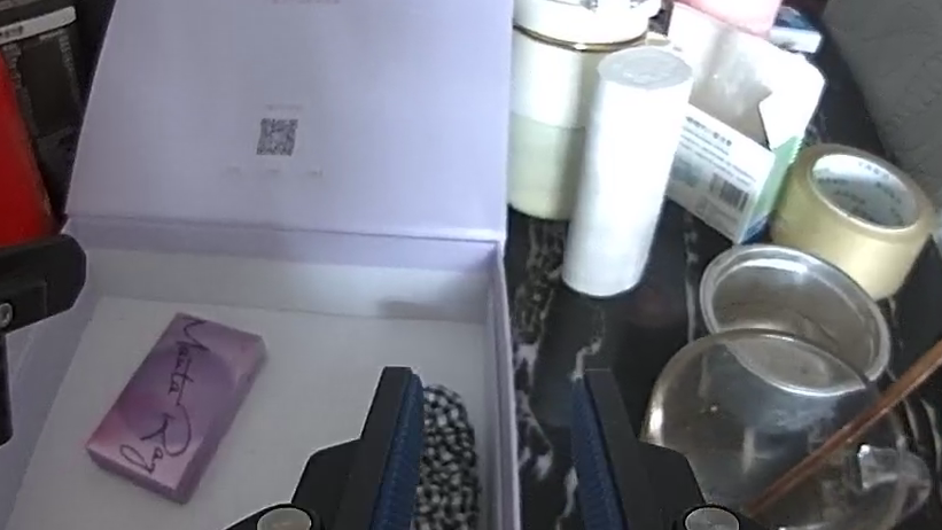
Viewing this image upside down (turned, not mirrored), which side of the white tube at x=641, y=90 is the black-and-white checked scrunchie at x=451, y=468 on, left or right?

Right.

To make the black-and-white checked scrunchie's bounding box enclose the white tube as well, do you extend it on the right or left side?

Right.

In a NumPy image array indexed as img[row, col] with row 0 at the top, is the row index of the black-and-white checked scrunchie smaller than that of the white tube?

No.

